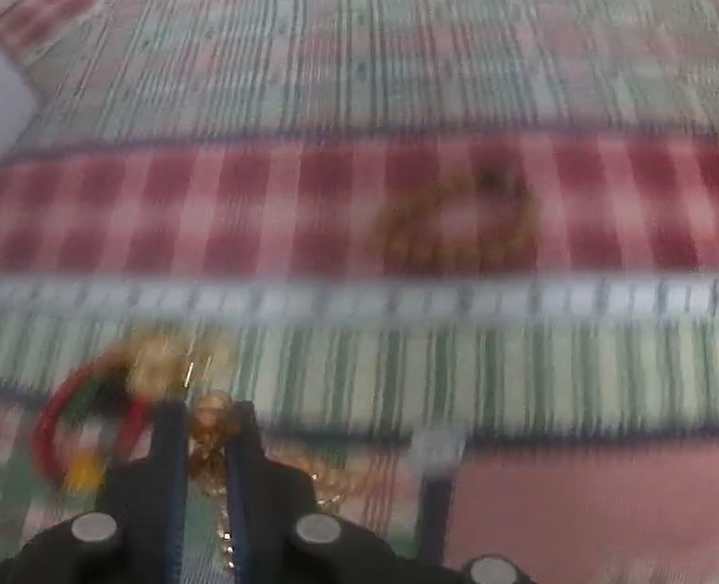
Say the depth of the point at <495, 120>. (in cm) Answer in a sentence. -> The point at <495, 120> sits 29.5 cm from the camera.
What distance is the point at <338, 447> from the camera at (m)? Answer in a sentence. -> The range from the camera to the point at <338, 447> is 0.232 m.
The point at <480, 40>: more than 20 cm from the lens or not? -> Yes
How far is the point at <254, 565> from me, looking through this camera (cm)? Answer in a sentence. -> The depth of the point at <254, 565> is 6.8 cm.
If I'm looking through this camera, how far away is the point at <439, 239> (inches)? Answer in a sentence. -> Looking through the camera, the point at <439, 239> is about 10.5 in away.
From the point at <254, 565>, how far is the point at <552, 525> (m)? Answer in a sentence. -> The segment joining the point at <254, 565> and the point at <552, 525> has a length of 0.178 m.
